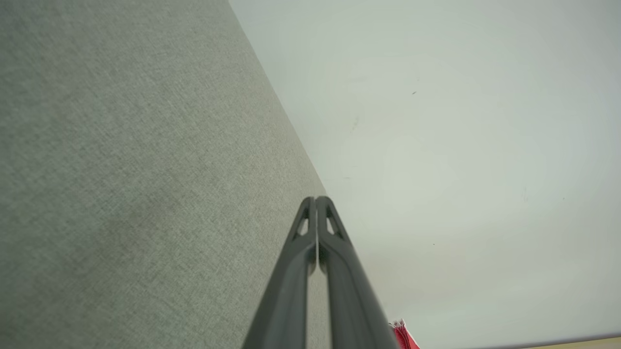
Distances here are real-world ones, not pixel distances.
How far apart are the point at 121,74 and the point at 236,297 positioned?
0.158 m

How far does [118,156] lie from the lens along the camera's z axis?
0.391ft

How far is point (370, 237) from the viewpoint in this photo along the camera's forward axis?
762mm

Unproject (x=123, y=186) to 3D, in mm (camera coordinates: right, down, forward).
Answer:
(-95, 11, 118)

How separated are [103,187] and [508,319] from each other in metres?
1.299

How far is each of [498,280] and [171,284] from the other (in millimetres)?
1024

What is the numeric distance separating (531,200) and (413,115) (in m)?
0.413

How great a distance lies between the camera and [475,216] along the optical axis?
0.667 meters

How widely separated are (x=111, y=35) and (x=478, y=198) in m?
0.784

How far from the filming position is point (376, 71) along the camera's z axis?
521 millimetres

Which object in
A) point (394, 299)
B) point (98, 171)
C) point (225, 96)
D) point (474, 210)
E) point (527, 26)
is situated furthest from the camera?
point (394, 299)

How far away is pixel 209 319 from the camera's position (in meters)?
0.139

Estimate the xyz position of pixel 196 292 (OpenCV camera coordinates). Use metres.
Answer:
(-0.067, 0.076, 0.137)

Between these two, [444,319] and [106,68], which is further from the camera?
[444,319]

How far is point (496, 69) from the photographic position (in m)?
0.473

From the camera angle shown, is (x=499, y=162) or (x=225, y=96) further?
(x=499, y=162)

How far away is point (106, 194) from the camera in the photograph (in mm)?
110

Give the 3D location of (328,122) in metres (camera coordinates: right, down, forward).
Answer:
(0.047, -0.104, 0.590)

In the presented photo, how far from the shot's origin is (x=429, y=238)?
0.737m

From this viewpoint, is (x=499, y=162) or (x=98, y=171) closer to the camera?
(x=98, y=171)

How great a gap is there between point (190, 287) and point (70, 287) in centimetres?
5.7

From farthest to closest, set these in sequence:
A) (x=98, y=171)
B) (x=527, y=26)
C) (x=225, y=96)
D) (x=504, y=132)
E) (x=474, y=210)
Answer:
(x=474, y=210), (x=504, y=132), (x=527, y=26), (x=225, y=96), (x=98, y=171)

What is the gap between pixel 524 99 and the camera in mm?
492
